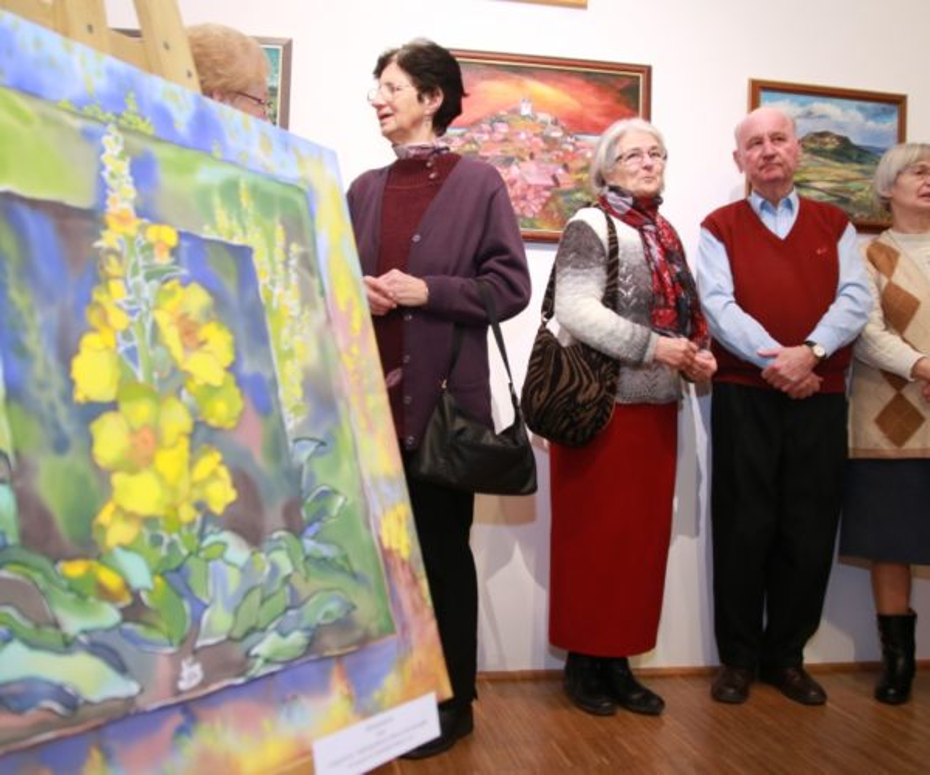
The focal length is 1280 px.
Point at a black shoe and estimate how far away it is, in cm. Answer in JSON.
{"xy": [896, 657], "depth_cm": 376.4}
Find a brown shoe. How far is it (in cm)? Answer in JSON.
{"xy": [795, 685], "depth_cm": 368.8}
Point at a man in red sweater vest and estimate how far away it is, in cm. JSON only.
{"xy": [777, 409], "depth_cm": 368.8}
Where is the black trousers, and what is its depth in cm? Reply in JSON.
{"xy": [774, 520], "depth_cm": 370.3}
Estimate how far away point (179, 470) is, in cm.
210.7
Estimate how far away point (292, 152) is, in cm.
231.7
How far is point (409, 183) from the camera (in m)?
3.22
